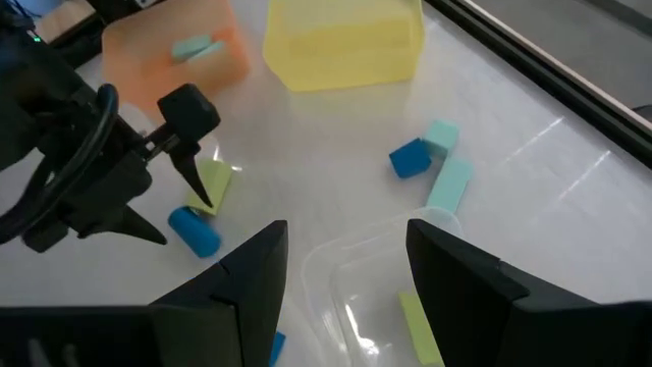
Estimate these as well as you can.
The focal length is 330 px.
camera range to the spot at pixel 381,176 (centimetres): 38
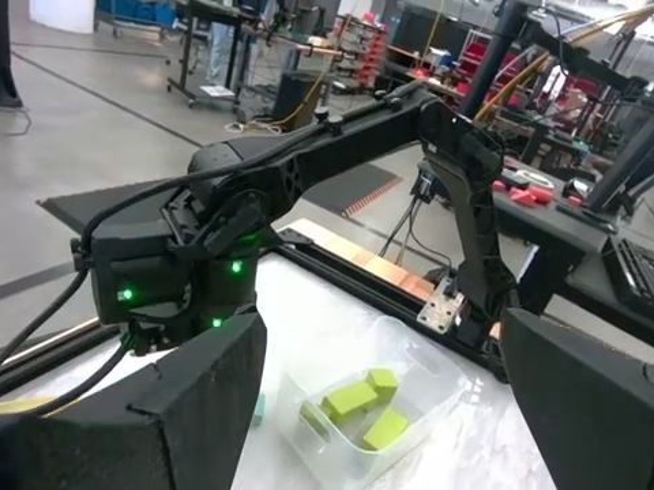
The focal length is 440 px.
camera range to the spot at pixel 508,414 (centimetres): 58
